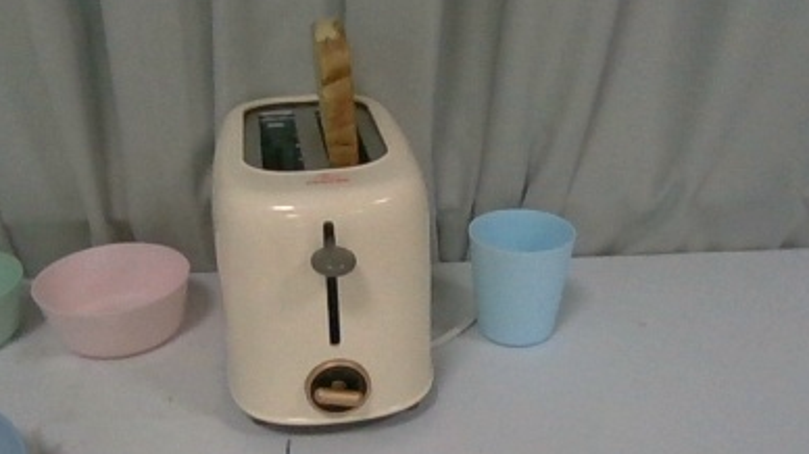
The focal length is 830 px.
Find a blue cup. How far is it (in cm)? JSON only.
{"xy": [524, 275], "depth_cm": 57.6}
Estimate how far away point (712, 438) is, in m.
0.521
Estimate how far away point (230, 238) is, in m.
0.475
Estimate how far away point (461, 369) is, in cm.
59.1
